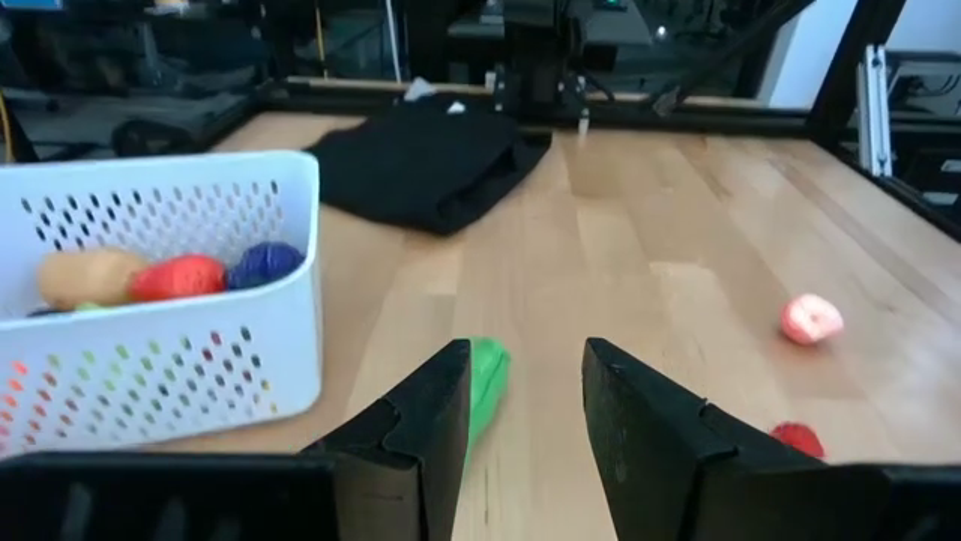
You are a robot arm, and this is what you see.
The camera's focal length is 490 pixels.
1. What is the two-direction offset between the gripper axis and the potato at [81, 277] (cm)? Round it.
left: 24 / down: 4
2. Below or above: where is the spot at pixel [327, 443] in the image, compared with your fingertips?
below
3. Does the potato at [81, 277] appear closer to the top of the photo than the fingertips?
yes
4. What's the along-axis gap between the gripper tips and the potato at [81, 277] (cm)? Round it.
16
